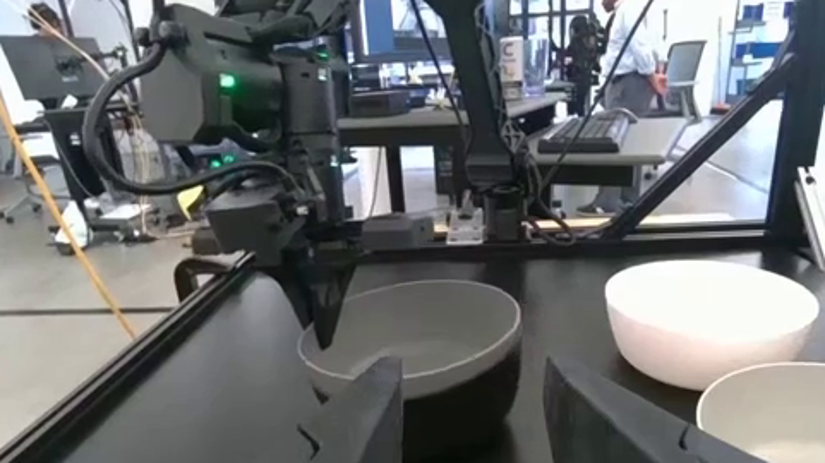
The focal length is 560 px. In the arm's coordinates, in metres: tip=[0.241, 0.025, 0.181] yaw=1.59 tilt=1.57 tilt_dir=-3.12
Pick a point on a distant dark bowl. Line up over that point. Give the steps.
Distant dark bowl: pixel (421, 342)
Going straight down, the gripper lands: below the picture
Gap right in the picture ~ -0.026 m
Gap up in the picture ~ 0.328 m
Picture right, in the arm's axes = (cos(yaw), sin(yaw)) = (cos(1.59), sin(1.59)) = (-0.019, 1.000)
Picture up, in the arm's axes = (-sin(yaw), cos(yaw)) = (-1.000, -0.019)
Move = gap right * picture right + gap up * picture up = -0.026 * (-0.019, 1.000) + 0.328 * (-1.000, -0.019) = (-0.328, -0.032) m
New position = tip + move = (0.241, 0.025) + (-0.328, -0.032) = (-0.087, -0.007) m
Length of the move = sqrt((-0.328)**2 + (-0.032)**2) = 0.330 m
Lined up already (within 0.02 m)? 0.330 >= 0.02, so no
